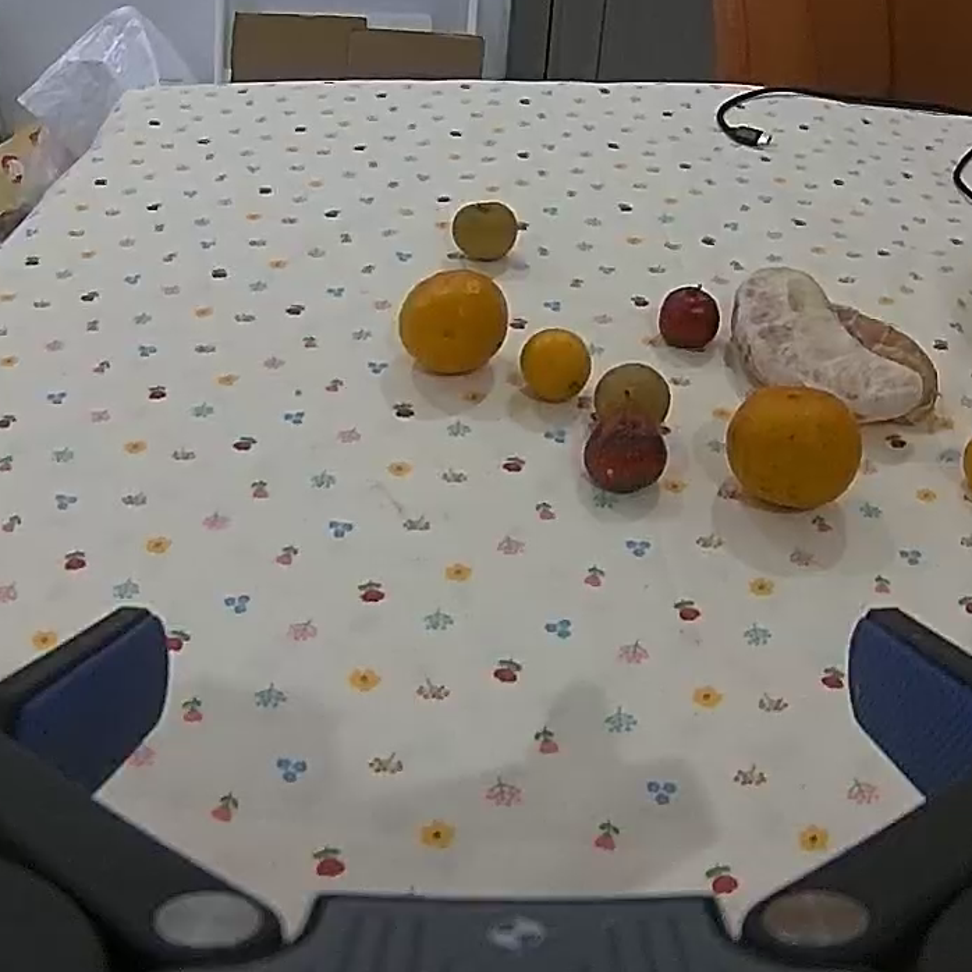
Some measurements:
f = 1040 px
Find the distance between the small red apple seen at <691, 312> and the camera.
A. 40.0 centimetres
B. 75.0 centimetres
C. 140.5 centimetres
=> A.
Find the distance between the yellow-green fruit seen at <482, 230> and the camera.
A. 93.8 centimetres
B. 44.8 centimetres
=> B.
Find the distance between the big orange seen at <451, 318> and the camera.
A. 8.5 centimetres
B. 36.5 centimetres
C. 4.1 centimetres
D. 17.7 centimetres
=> B.
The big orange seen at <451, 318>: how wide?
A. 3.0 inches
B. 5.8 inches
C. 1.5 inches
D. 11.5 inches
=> C.
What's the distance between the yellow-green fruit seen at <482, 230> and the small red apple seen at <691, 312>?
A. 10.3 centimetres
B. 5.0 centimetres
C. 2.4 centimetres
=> A.
